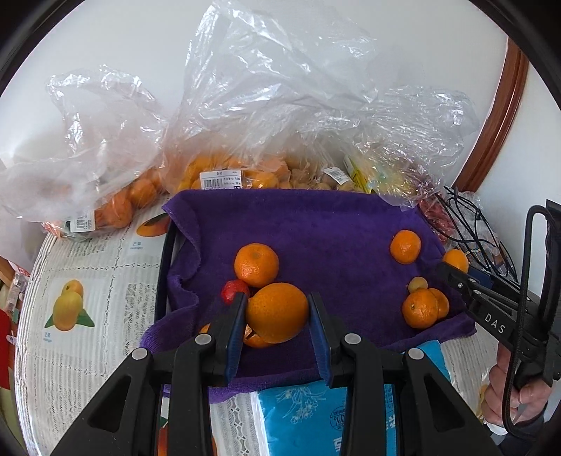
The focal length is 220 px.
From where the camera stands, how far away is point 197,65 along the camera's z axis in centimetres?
11.5

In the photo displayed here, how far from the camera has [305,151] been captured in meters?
0.241

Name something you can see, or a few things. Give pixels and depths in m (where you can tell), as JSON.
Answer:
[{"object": "mandarin", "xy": [256, 265], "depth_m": 0.187}, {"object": "large orange", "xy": [277, 312], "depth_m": 0.101}, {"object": "purple towel", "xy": [316, 225], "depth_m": 0.272}, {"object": "small red fruit", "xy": [234, 290]}]

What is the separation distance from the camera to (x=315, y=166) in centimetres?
27.0

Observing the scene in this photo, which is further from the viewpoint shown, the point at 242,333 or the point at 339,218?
the point at 339,218

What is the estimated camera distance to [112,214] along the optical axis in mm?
206

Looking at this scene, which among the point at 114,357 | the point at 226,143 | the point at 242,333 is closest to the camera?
the point at 242,333

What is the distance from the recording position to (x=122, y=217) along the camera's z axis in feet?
0.718

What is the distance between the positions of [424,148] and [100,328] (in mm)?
373

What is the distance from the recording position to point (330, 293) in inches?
8.33

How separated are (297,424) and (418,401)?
78 millimetres

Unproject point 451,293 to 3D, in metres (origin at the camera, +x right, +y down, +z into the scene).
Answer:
(0.217, 0.063, 0.201)

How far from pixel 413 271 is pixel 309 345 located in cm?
17.4

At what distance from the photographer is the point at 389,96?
155 mm

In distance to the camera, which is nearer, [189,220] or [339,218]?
[189,220]

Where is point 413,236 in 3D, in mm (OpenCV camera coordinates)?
(168, -8, 230)

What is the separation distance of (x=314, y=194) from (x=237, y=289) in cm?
15.7

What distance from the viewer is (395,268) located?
244 mm
